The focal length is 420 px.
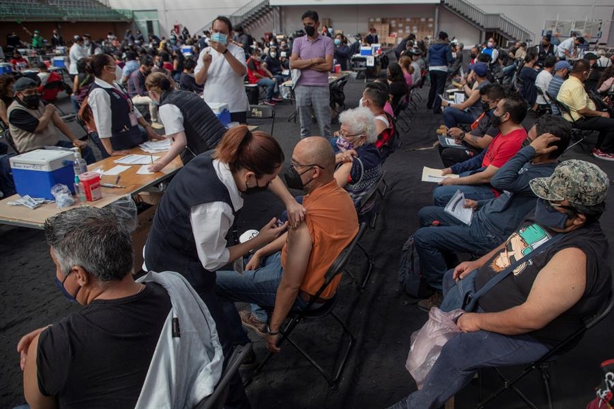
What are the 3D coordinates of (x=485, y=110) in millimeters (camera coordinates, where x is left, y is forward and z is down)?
(-2080, 4852, -1102)

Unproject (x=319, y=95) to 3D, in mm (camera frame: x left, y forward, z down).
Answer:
(-161, 5297, -1385)

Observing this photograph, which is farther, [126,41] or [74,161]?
[126,41]

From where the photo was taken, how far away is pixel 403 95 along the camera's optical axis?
21.6 ft

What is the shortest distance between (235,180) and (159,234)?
1.66ft

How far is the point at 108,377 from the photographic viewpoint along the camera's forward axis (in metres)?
1.23

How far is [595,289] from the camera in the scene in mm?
1695

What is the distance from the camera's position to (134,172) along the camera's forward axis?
3.47 metres

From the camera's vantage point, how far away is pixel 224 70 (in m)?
4.58

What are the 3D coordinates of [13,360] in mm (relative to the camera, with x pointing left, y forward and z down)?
(1857, 2631, 986)

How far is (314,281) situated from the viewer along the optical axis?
6.91ft

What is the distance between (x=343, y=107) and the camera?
9688 mm

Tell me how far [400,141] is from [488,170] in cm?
386

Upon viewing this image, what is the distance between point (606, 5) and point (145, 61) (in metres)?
23.0

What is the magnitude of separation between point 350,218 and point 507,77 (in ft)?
35.8

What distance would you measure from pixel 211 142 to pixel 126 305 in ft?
7.96

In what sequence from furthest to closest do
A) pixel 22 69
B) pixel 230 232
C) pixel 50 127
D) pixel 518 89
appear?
pixel 22 69 → pixel 518 89 → pixel 50 127 → pixel 230 232

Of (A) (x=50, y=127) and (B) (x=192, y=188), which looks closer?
(B) (x=192, y=188)

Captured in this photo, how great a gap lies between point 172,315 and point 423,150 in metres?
5.93

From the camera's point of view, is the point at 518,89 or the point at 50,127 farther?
the point at 518,89

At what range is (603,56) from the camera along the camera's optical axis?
11.3 m

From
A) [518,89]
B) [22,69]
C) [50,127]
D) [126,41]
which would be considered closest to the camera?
[50,127]

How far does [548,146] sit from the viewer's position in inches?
106
